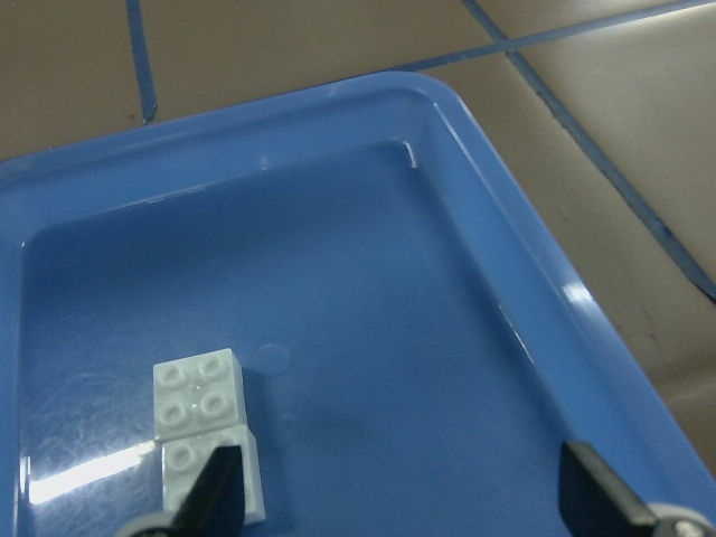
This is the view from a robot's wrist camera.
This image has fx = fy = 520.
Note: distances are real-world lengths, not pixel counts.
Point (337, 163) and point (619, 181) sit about 157 mm from each other.
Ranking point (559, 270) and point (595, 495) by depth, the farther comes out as point (559, 270).
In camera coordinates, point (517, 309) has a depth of 231 mm.
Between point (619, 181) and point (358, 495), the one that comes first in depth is point (358, 495).
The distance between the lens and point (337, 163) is 298 mm.
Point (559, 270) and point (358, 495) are 121 mm apart.
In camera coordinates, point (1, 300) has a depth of 247 mm.
